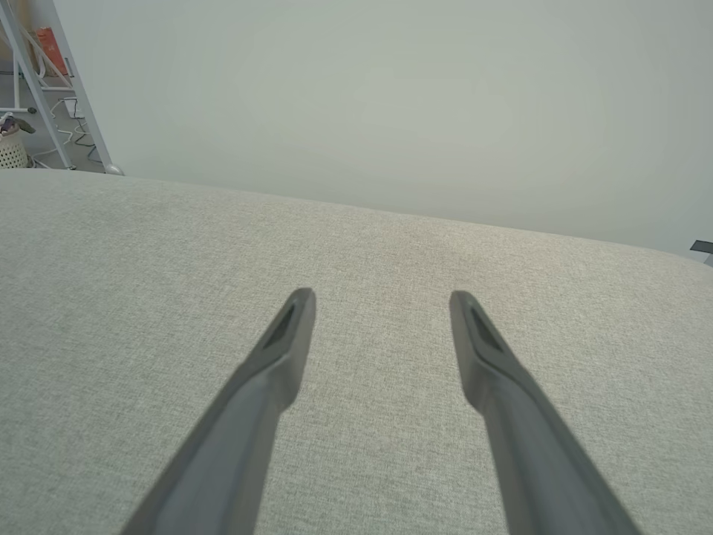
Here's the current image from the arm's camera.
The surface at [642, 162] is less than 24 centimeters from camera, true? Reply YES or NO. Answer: NO.
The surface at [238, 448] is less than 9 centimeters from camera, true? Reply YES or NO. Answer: YES.
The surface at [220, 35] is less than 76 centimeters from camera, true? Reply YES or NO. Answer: YES.
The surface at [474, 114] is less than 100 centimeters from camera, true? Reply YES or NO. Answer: YES.
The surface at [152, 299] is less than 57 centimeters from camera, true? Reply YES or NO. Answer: YES.
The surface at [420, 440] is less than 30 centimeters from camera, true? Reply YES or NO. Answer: YES.
